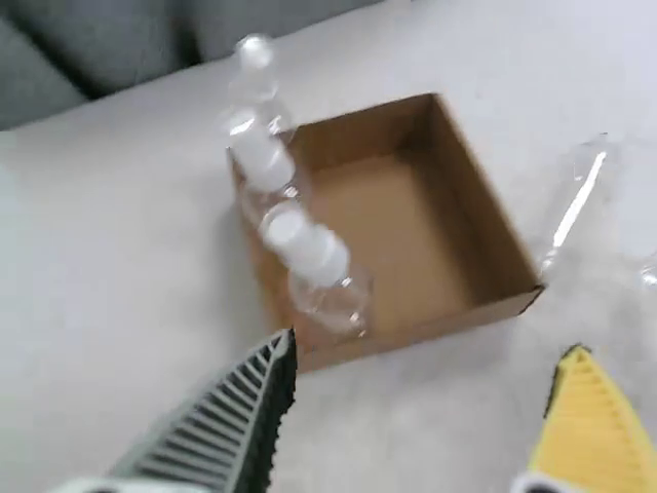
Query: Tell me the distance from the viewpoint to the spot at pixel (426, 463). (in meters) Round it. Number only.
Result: 0.27
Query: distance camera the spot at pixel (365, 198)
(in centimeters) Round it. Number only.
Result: 34
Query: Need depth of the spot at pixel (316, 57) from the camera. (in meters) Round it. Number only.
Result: 0.42
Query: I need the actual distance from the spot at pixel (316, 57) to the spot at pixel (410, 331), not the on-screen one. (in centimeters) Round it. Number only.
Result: 27
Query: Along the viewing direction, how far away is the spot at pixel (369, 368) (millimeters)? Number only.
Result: 293
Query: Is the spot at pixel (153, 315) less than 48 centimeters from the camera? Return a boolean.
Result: true
